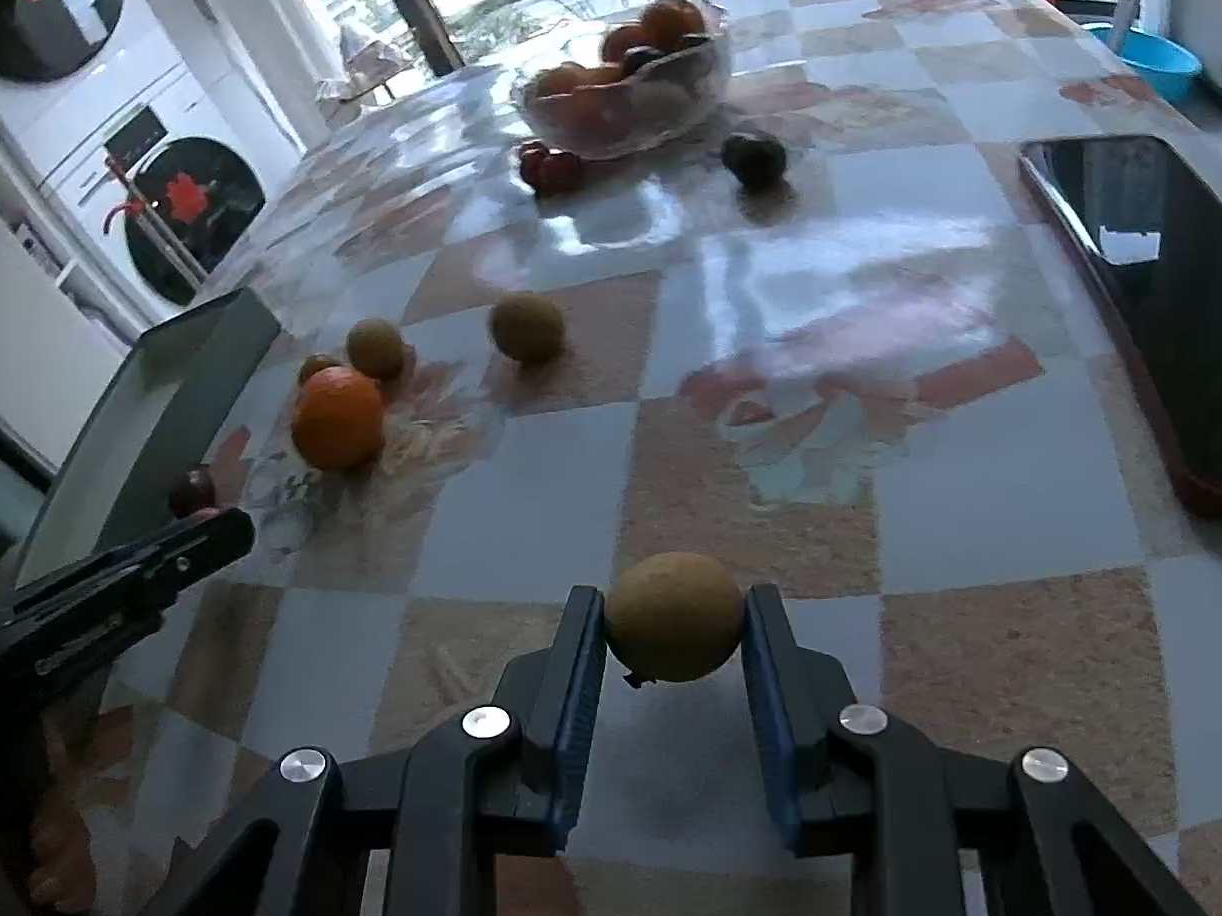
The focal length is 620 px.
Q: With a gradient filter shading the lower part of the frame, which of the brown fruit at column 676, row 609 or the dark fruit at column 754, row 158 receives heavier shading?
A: the brown fruit
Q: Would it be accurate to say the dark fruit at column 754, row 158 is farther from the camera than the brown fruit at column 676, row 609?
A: yes
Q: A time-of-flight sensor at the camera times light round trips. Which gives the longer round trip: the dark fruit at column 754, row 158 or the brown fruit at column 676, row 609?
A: the dark fruit
